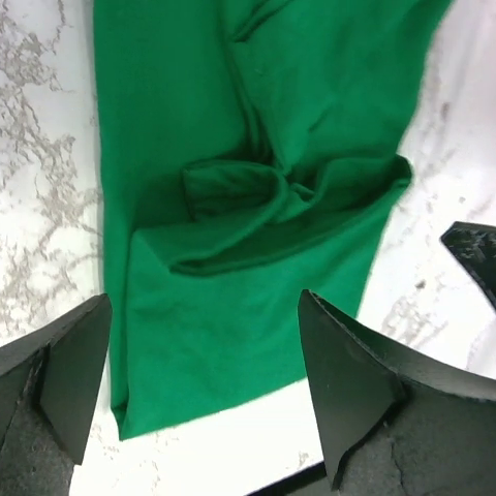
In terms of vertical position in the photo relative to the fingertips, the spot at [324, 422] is further down.
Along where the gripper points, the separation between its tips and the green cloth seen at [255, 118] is 96 millimeters.
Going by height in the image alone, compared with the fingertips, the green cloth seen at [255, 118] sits higher.
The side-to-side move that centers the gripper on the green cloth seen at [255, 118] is 26 millimeters right.
